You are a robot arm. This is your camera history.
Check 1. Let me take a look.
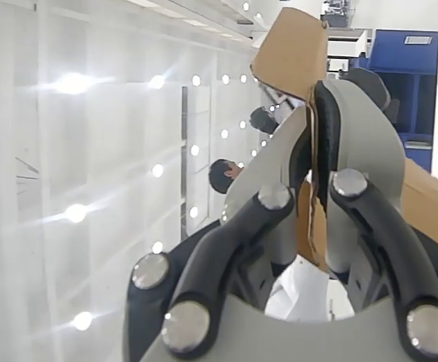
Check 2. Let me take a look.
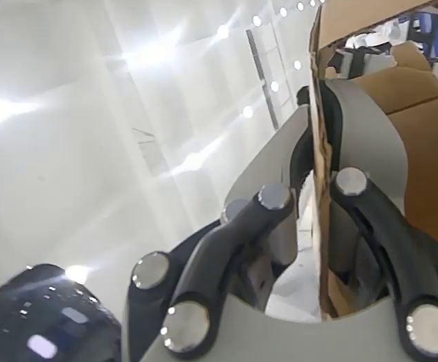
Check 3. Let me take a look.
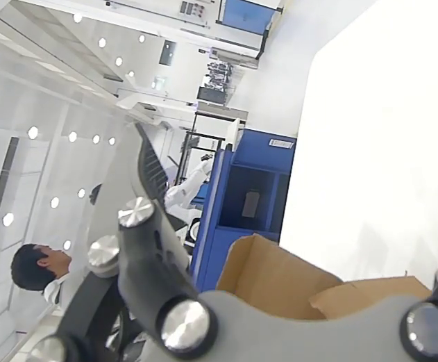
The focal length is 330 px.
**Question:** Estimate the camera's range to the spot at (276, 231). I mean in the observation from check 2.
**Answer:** About 0.09m

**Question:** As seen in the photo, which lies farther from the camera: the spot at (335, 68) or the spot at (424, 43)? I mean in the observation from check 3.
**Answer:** The spot at (335, 68)

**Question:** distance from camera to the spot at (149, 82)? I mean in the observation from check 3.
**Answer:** About 6.30m

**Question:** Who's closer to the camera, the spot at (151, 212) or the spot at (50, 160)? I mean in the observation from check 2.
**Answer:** The spot at (50, 160)

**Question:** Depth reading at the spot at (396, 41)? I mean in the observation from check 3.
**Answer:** About 0.39m

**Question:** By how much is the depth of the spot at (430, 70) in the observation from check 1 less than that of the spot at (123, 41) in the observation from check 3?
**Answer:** 5.03m

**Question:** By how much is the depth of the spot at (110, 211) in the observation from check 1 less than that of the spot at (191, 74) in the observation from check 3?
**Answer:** 1.00m

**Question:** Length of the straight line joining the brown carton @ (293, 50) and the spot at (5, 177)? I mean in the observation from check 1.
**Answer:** About 4.24m

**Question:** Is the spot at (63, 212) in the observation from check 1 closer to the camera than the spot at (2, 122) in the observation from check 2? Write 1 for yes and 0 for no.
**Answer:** 0

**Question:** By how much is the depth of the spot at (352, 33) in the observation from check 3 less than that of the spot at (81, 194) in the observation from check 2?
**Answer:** 3.47m

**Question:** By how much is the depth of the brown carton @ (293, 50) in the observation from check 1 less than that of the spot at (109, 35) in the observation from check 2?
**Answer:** 4.05m

